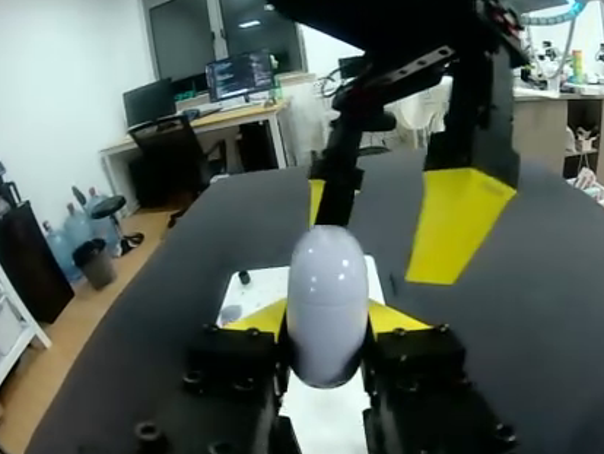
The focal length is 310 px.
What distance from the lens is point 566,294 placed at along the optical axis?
203 millimetres

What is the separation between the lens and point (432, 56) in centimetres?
10.2

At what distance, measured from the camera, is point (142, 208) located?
284.4cm

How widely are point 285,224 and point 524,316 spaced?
33.2cm

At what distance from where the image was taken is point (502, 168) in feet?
0.244

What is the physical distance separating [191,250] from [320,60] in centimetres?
258.4

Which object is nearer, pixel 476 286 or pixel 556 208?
pixel 476 286

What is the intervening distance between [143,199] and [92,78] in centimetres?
132.9

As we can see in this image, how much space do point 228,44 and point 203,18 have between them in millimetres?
424

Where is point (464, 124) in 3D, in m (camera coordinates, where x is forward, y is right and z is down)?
(0.078, 0.048, -0.029)

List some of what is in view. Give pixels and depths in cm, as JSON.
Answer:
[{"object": "case", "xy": [324, 302], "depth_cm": 8.6}]

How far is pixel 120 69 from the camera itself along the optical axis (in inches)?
95.50

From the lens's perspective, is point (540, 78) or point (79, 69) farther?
point (79, 69)

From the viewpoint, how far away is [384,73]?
0.135m

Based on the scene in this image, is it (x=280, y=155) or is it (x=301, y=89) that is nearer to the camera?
(x=280, y=155)

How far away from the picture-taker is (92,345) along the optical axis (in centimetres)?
27.5

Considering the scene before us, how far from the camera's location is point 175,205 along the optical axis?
2.737 meters

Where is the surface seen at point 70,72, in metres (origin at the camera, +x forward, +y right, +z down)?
(1.814, -2.023, -1.205)
